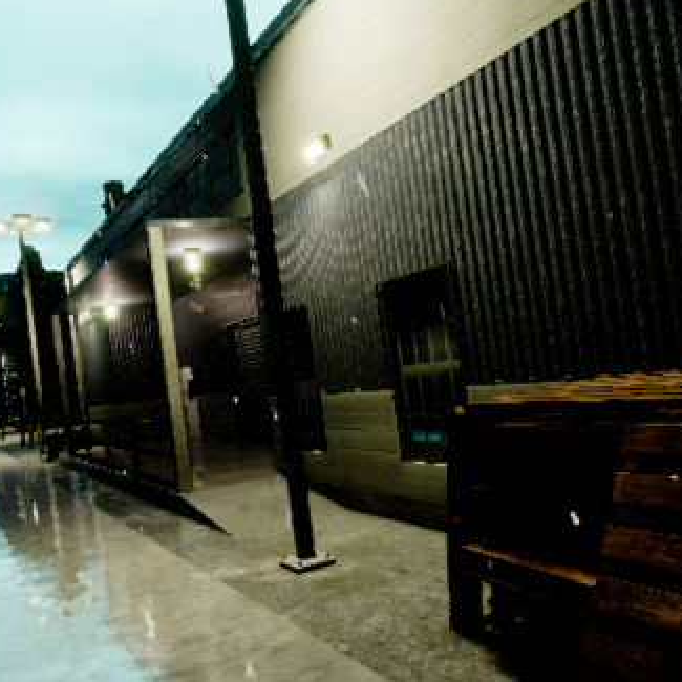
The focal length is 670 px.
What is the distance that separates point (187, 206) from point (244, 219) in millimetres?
3637

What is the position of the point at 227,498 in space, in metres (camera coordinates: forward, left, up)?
(11.53, 2.01, -2.74)

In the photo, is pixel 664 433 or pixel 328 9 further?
pixel 328 9

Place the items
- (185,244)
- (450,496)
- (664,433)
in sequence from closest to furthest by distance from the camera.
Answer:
1. (664,433)
2. (450,496)
3. (185,244)

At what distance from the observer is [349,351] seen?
408 inches

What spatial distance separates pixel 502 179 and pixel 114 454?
17.0 m

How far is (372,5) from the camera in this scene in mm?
9107

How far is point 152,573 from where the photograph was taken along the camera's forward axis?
24.7ft

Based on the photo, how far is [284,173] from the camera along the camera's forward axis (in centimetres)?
1156

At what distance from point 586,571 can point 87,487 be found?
14.9 metres

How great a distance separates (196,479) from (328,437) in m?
3.75

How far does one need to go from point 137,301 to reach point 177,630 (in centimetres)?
1747

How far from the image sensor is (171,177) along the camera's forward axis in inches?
646

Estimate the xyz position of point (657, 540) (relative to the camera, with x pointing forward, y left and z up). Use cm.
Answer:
(367, -163, -104)

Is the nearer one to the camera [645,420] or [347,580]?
[645,420]

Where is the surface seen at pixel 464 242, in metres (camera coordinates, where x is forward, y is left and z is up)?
(8.08, -1.42, 1.16)

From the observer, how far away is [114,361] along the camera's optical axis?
23515 mm

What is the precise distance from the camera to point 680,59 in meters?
5.82

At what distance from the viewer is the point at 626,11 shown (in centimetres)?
616

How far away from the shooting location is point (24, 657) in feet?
17.8

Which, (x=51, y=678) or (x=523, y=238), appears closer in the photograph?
(x=51, y=678)

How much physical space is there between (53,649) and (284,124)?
8.75 m

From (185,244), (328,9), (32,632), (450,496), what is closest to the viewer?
(450,496)
